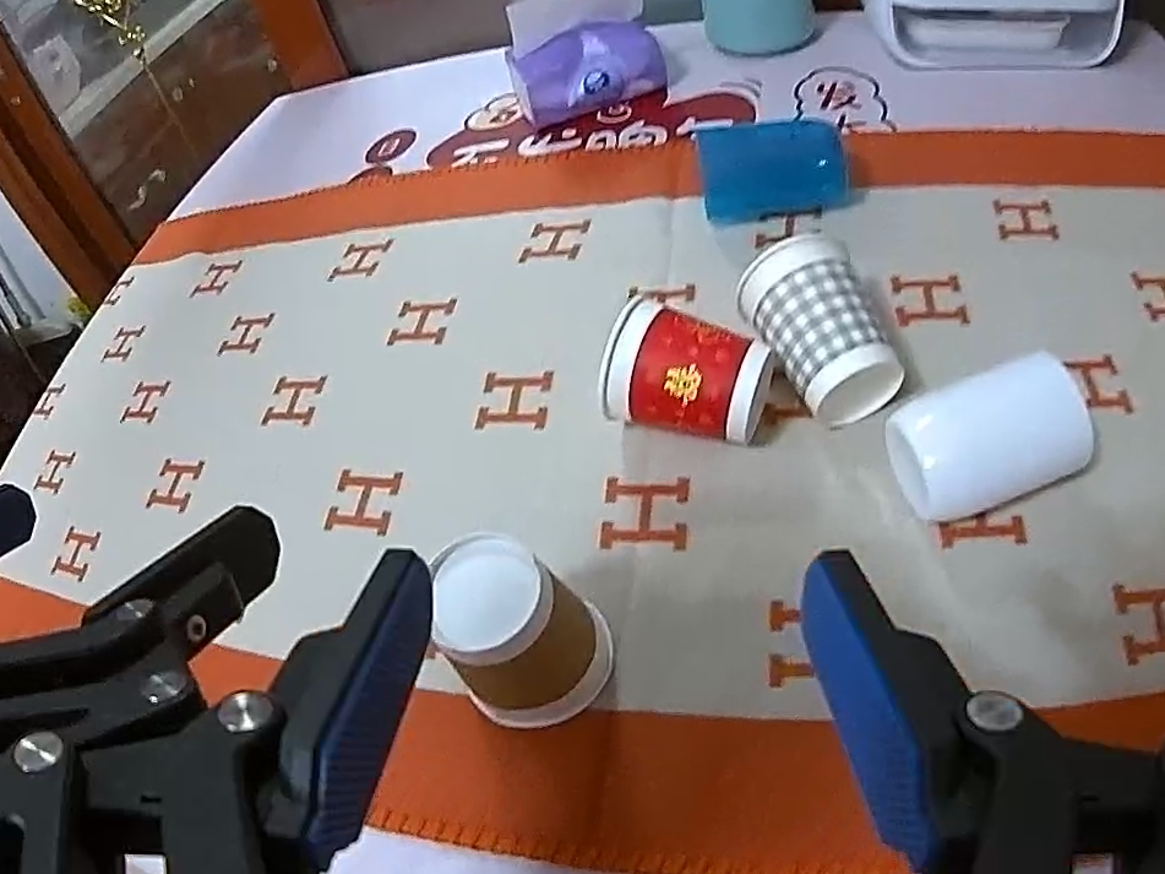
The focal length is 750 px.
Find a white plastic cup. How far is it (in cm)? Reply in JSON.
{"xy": [991, 439], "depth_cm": 31.2}
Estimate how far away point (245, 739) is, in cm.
6.7
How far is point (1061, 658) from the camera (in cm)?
28.1
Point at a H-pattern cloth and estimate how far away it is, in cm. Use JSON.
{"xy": [365, 361], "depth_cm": 51.1}
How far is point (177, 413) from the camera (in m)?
0.522
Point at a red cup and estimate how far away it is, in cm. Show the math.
Pixel: (671, 372)
Edge pixels: (605, 353), (769, 386)
Size in pixels = sqrt((769 - 605)^2 + (386 - 353)^2) = 167 px
True size ≈ 8.4 cm
Distance = focal length * true size / size in pixels = 750 * 8.4 / 167 = 37.7 cm
